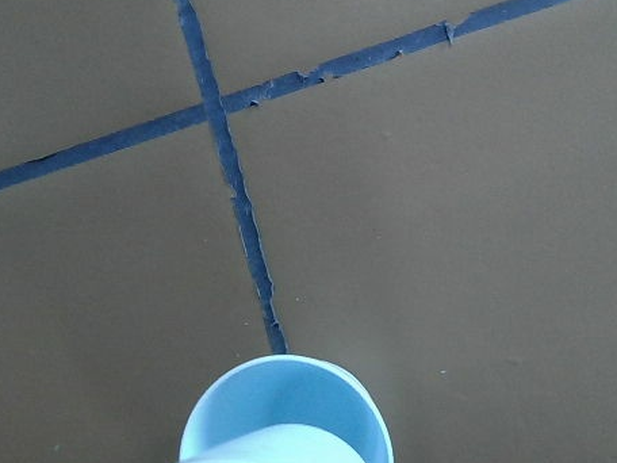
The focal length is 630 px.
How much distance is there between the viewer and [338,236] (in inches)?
12.24

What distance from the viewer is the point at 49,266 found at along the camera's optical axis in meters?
0.33

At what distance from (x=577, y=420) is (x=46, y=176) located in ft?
0.96

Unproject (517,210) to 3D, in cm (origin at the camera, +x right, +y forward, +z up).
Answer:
(10.1, 29.8, 1.0)

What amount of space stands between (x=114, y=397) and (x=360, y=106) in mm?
193

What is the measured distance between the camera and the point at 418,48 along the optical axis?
0.31 m

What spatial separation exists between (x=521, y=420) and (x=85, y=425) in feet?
0.71

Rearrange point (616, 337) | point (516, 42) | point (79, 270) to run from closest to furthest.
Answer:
1. point (616, 337)
2. point (516, 42)
3. point (79, 270)

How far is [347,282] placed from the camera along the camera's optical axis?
30.8 cm

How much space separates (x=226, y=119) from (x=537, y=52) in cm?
15.9

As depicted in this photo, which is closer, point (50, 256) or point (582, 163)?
point (582, 163)

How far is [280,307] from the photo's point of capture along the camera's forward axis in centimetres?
31.2

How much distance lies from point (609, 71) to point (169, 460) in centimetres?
28.9

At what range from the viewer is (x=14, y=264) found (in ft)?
1.10

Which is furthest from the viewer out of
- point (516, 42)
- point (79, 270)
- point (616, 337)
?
point (79, 270)

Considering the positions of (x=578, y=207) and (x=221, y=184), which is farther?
(x=221, y=184)

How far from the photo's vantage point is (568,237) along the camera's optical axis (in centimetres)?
29.3

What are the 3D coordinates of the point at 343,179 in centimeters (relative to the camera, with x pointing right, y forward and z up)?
(1.7, 31.3, 2.6)

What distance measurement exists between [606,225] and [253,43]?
19.7cm

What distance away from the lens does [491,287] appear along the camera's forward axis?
0.30 m

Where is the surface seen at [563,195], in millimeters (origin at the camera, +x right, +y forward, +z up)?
(123, 296, 17)

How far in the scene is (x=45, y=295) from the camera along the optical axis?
331mm

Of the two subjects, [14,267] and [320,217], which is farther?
[14,267]
